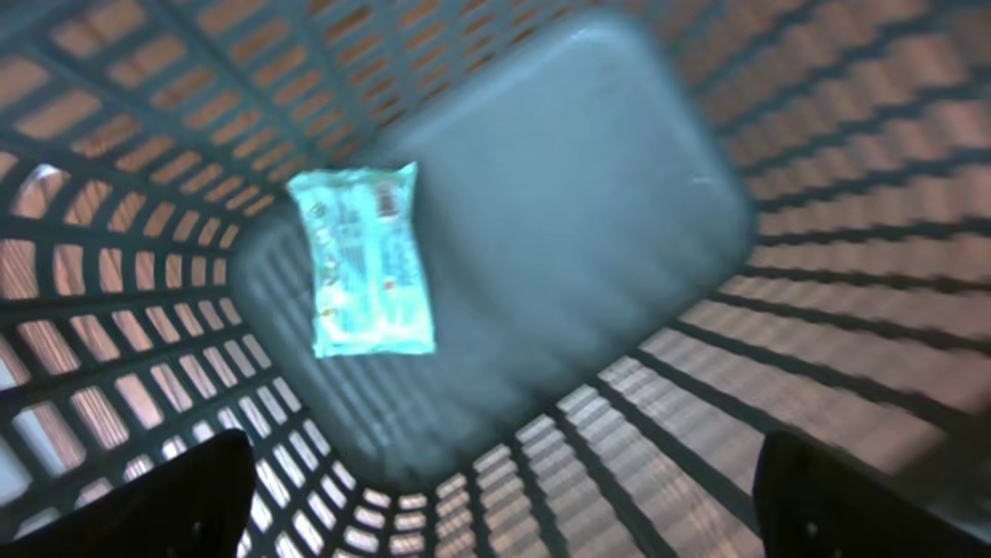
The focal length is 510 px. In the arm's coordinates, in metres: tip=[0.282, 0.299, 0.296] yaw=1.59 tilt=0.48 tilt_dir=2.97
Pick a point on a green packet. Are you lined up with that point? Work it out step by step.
Green packet: at (373, 318)
Going straight down, the gripper lands at: (457, 331)
Gap right in the picture ≈ -0.058 m
Gap up in the picture ≈ 0.010 m
Picture right, in the arm's axes = (cos(yaw), sin(yaw)) = (cos(1.59), sin(1.59)) = (-0.019, 1.000)
Picture up, in the arm's axes = (-sin(yaw), cos(yaw)) = (-1.000, -0.019)
Move = gap right × picture right + gap up × picture up = -0.058 × (-0.019, 1.000) + 0.010 × (-1.000, -0.019) = (-0.009, -0.058) m
New position = tip + move = (0.282, 0.299) + (-0.009, -0.058) = (0.273, 0.241) m
Length of the move = √((-0.009)² + (-0.058)²) = 0.059 m
Lined up (within 0.02 m)? 0.059 ≥ 0.02, so no
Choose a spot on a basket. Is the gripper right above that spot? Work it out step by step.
Basket: at (816, 231)
Going straight down, the gripper lands at: (457, 331)
Gap right in the picture ≈ 0.221 m
Gap up in the picture ≈ 0.070 m
Picture right, in the arm's axes = (cos(yaw), sin(yaw)) = (cos(1.59), sin(1.59)) = (-0.019, 1.000)
Picture up, in the arm's axes = (-sin(yaw), cos(yaw)) = (-1.000, -0.019)
Move = gap right × picture right + gap up × picture up = 0.221 × (-0.019, 1.000) + 0.070 × (-1.000, -0.019) = (-0.074, 0.220) m
New position = tip + move = (0.282, 0.299) + (-0.074, 0.220) = (0.208, 0.519) m
Length of the move = √((-0.074)² + 0.220²) = 0.232 m
Lined up (within 0.02 m)? 0.232 ≥ 0.02, so no
